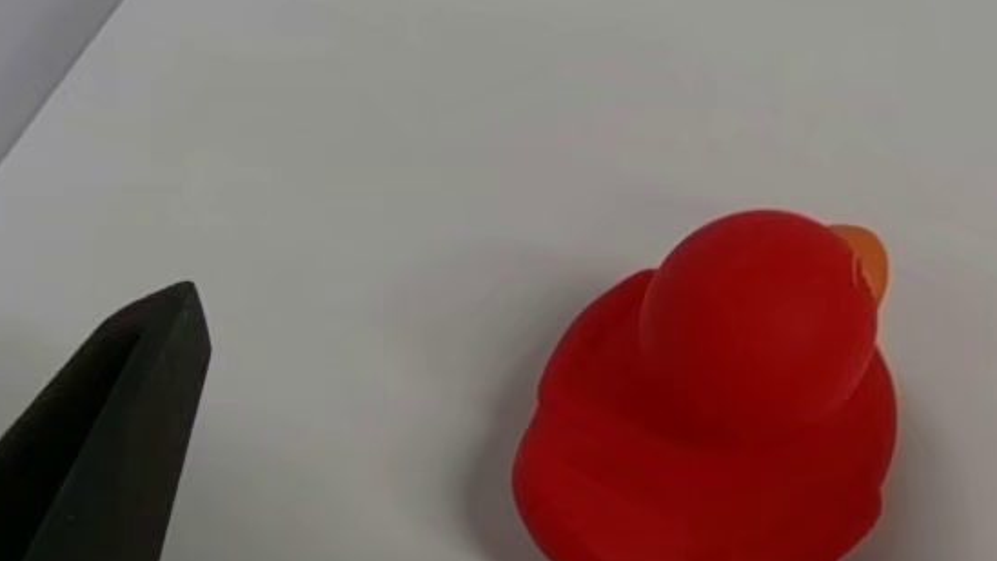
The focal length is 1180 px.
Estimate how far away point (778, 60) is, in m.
0.19
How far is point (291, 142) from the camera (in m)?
0.20
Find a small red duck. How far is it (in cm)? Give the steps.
Location: (707, 449)
Edge pixels: (533, 418), (894, 396)
Span in the image = √((894 − 533)² + (418 − 396)²) = 362 px
True span ≈ 4.5 cm
Depth = focal length × true span / span in the image = 1180 × 4.5 / 362 = 14.7 cm
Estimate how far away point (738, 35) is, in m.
0.19
